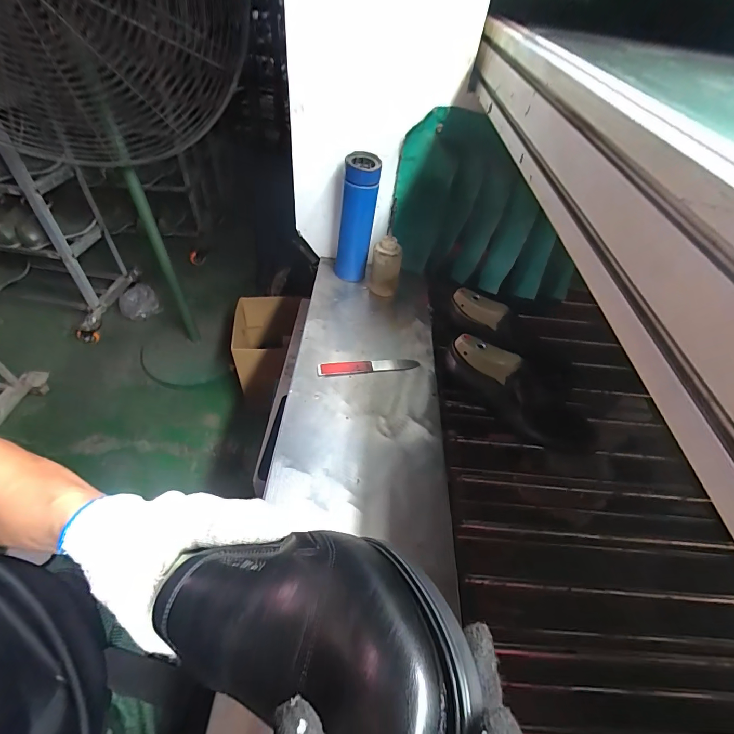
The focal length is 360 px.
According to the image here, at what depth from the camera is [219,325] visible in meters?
1.503

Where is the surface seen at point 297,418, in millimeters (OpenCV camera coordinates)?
(-101, 74, 521)

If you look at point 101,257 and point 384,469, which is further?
point 101,257

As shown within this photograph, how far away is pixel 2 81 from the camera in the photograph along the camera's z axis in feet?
2.582

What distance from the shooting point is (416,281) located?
0.780 metres

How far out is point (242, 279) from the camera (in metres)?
1.791

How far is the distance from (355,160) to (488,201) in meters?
0.264

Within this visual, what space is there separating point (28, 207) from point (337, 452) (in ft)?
4.574

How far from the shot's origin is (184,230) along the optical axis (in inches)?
71.80

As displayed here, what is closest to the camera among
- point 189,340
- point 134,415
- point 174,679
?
point 174,679

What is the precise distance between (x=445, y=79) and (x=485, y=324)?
0.376 m

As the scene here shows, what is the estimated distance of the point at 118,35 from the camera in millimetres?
680

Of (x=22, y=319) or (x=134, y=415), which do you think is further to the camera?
(x=22, y=319)

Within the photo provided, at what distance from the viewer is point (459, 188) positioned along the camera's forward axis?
0.693 metres

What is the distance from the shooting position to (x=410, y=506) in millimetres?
434

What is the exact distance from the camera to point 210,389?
1.374 meters

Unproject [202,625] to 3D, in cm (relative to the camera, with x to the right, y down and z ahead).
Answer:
(-9.7, 15.2, 21.3)

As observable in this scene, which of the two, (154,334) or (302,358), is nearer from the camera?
(302,358)

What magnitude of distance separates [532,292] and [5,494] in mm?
807

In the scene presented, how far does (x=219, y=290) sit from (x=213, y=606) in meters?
1.797

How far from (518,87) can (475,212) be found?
316mm

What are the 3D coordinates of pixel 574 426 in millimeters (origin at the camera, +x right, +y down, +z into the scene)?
(324, 92, 564)

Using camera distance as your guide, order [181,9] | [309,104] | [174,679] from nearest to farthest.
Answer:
[174,679], [309,104], [181,9]
